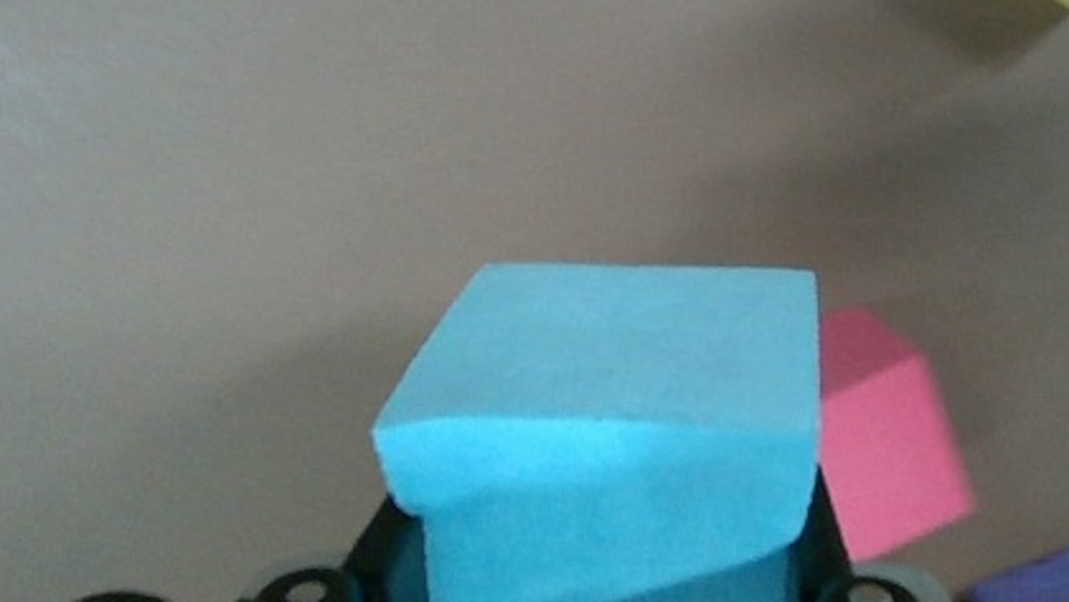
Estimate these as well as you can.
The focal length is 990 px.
I need to know whether the blue block at 597,435 is narrow enough for fingers that open to 100 mm. Is it? Answer yes or no.
Yes
to bring the red block at 889,461 to the blue block at 597,435, closer to camera or farther from camera?
closer
Does the blue block at 597,435 appear to the left or to the right of the red block at 889,461 in the frame?
left
